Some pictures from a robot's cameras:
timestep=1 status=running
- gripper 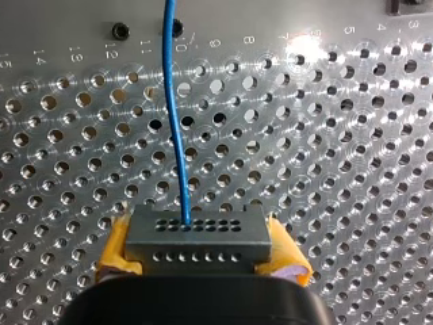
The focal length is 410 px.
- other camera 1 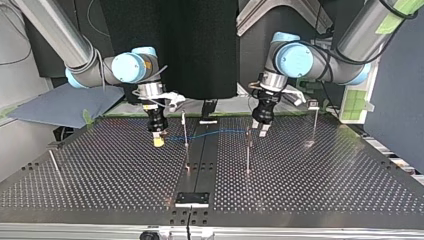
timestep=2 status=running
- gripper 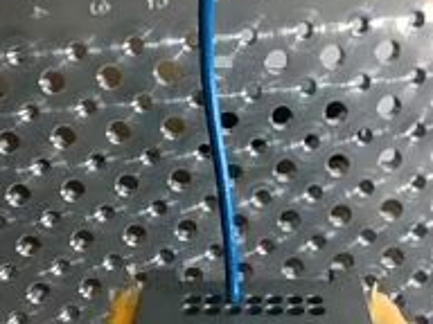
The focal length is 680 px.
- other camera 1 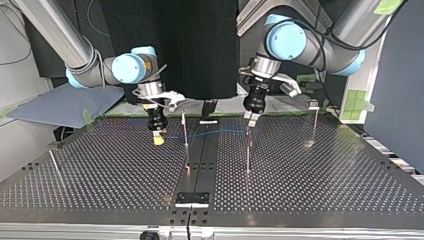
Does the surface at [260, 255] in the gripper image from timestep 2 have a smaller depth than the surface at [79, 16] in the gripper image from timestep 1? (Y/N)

N

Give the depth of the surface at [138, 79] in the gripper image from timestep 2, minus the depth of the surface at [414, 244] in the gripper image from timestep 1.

-5.2 centimetres

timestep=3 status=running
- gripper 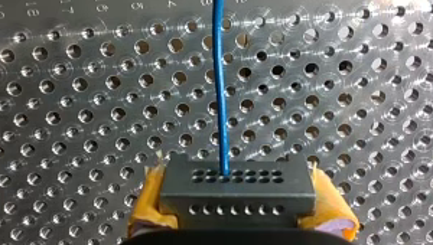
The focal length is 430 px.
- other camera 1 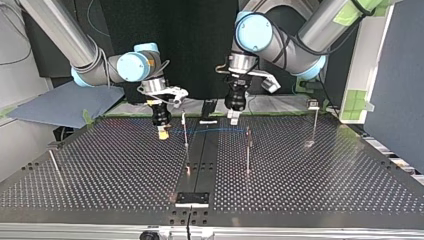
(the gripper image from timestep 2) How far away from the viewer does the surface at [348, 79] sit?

24.9 centimetres

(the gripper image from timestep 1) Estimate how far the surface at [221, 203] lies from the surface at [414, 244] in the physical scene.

14.5 centimetres

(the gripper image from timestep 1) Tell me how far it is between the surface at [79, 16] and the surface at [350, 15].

15.6 centimetres

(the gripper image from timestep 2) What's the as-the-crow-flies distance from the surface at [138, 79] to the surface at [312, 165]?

7.1 centimetres

